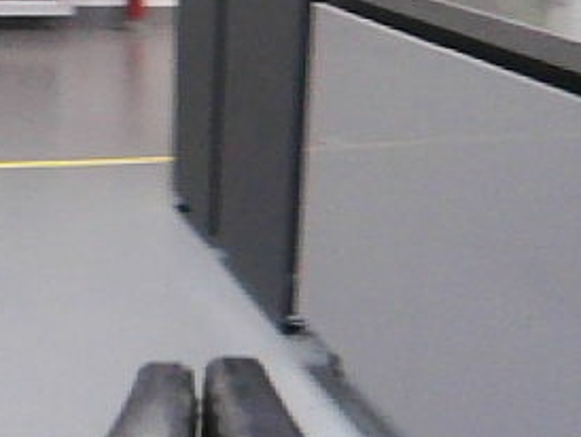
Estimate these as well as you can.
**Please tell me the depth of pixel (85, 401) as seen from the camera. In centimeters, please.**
199.5 centimeters.

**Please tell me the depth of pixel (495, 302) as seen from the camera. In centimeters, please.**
153.6 centimeters.

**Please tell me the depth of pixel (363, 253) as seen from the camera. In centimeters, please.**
192.6 centimeters.

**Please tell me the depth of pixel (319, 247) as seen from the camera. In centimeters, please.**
209.9 centimeters.

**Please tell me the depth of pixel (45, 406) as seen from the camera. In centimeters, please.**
197.3 centimeters.

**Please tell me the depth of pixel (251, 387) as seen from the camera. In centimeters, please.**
10.9 centimeters.

